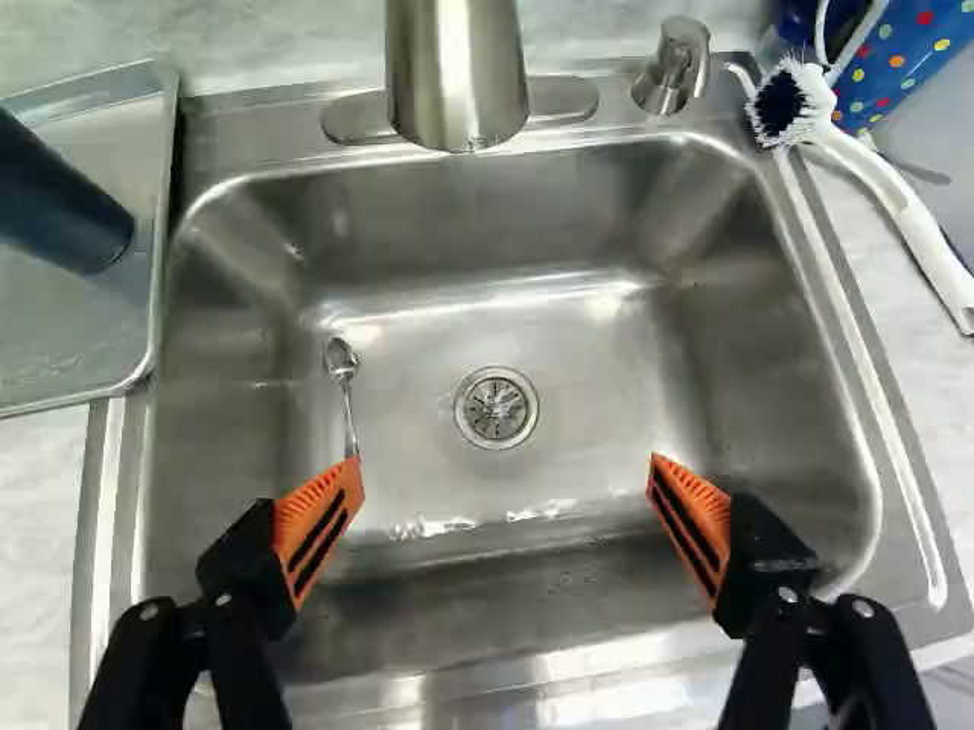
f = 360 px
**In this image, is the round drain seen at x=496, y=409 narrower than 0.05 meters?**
No.

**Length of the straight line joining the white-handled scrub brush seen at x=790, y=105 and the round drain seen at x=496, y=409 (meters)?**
About 0.419 meters apart.

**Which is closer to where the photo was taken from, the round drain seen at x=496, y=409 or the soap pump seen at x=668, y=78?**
Should be the soap pump.

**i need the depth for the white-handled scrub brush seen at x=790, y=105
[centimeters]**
30.5 centimeters.

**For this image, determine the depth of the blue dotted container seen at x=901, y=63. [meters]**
0.272 meters.

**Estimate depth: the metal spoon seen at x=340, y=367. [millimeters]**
That's 484 millimeters.

